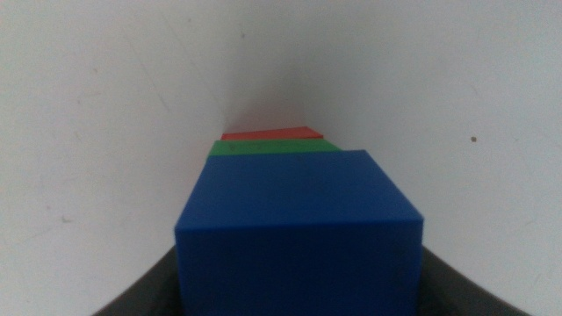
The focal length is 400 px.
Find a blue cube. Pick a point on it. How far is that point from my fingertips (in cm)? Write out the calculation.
Where the fingertips would meet: at (294, 261), depth ≈ 11.9 cm
Blue cube: at (299, 227), depth ≈ 8.6 cm
Forward = object depth - fingertip depth = 8.6 - 11.9 = -3.3 cm
Right of the fingertips ≈ 0.0 cm
Down from the fingertips ≈ -1.6 cm
Distance = √(forward² + right² + down²) = √((-3.3)² + 0.0² + (-1.6)²) = 3.7 cm
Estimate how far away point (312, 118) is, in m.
0.228
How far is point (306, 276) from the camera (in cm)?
8.8
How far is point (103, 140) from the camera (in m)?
0.218
